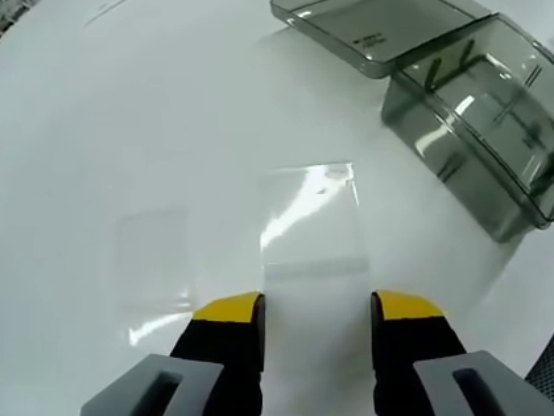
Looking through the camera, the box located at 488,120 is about 15 centimeters away.
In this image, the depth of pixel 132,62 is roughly 21 centimeters.
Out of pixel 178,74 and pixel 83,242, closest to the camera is pixel 83,242.
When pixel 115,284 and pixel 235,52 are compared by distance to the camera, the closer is pixel 115,284.
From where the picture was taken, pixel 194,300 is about 13 centimeters away.
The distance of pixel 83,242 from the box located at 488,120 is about 29 centimeters.
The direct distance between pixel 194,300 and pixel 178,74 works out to 16 centimeters.
